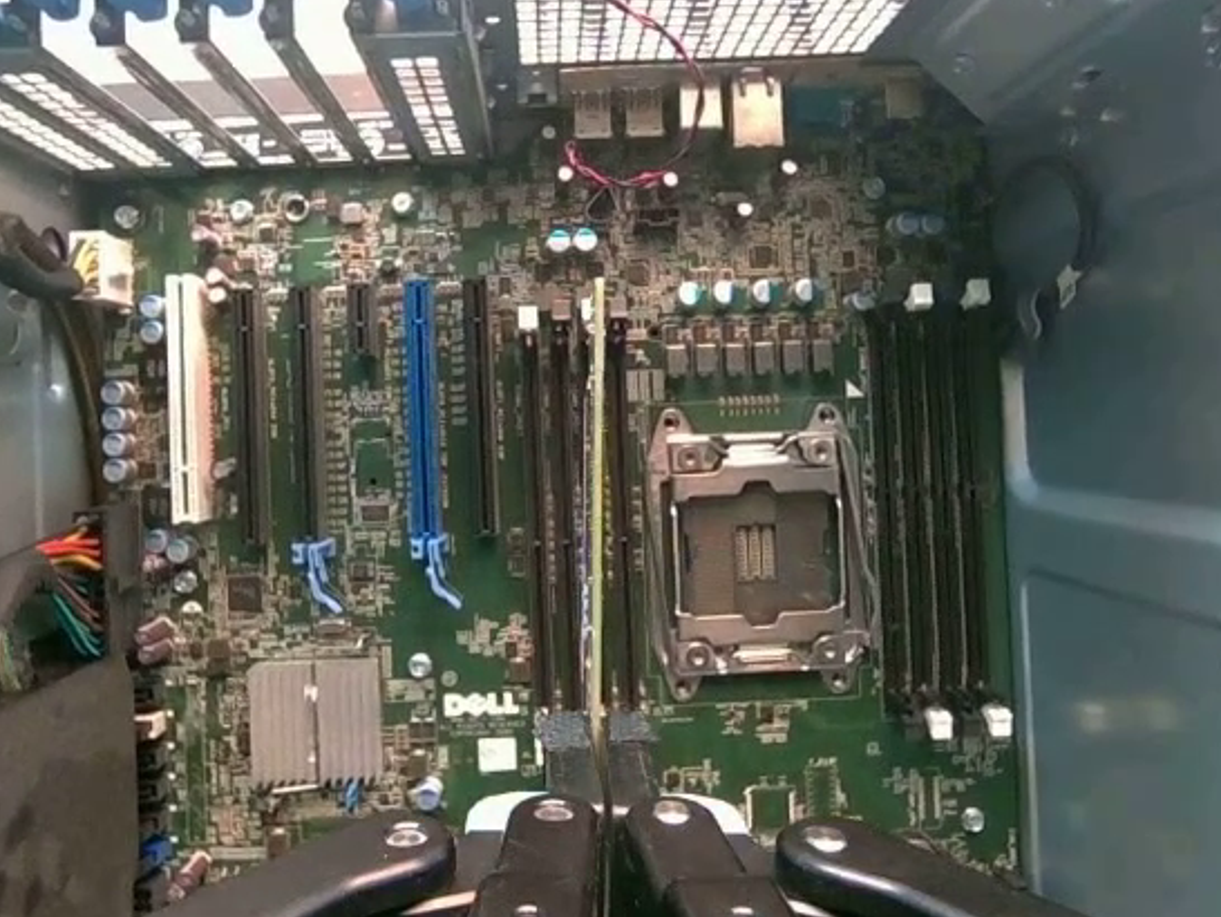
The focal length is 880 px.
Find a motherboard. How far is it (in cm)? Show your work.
Position in the image: (506, 446)
Endpoints: (147, 531), (998, 476)
Size in pixels = sqrt((998 - 147)^2 + (531 - 476)^2) = 853 px
Actual size ≈ 30.5 cm
Depth = focal length * actual size / size in pixels = 880 * 30.5 / 853 = 31.5 cm
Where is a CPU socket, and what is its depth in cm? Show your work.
Position in the image: (761, 589)
Endpoints: (752, 434), (764, 671)
Size in pixels = sqrt((764 - 752)^2 + (671 - 434)^2) = 237 px
Actual size ≈ 8.3 cm
Depth = focal length * actual size / size in pixels = 880 * 8.3 / 237 = 30.8 cm
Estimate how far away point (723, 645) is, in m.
0.309
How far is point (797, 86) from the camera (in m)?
0.303
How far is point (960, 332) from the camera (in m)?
0.316
